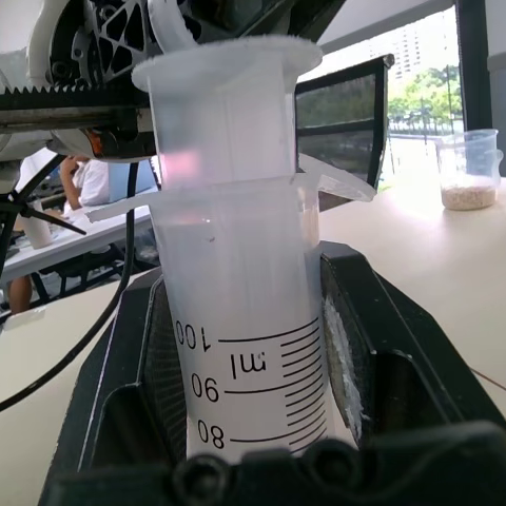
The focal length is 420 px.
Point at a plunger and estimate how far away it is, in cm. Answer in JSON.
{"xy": [226, 104], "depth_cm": 7.2}
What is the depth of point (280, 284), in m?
0.075
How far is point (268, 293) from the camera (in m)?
0.074
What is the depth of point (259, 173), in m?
0.074
